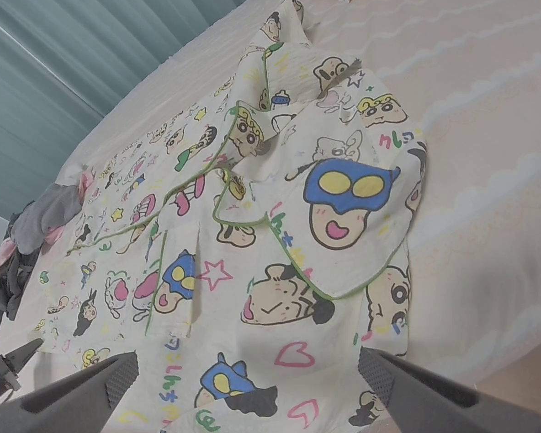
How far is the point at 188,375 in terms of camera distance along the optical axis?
0.128 metres

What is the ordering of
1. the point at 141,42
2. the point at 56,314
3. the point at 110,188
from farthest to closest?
the point at 141,42 > the point at 110,188 > the point at 56,314

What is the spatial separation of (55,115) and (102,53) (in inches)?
22.88

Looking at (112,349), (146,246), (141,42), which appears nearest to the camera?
(112,349)

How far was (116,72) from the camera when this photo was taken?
1198 mm

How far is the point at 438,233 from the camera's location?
12.1cm

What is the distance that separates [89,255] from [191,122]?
25.2 centimetres

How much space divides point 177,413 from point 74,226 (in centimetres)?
52.6

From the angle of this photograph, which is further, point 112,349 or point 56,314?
point 56,314

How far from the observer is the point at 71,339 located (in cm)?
21.3

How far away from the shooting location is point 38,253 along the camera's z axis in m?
0.545

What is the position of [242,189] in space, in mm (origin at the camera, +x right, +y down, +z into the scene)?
(-22, -22, 190)

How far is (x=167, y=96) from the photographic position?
0.541 meters

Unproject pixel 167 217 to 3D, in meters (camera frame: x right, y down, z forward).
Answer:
(-0.095, 0.000, 0.206)

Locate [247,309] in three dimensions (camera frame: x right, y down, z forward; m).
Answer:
(-0.012, 0.051, 0.123)

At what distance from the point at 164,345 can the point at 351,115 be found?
0.230 m

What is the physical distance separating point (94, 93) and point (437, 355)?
1913 millimetres

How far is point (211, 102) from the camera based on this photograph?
0.334m

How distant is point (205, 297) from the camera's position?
6.23 inches

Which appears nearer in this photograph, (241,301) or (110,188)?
(241,301)

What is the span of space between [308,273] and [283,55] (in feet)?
0.668

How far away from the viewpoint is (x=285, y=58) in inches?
8.18

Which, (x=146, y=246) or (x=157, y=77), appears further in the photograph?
(x=157, y=77)
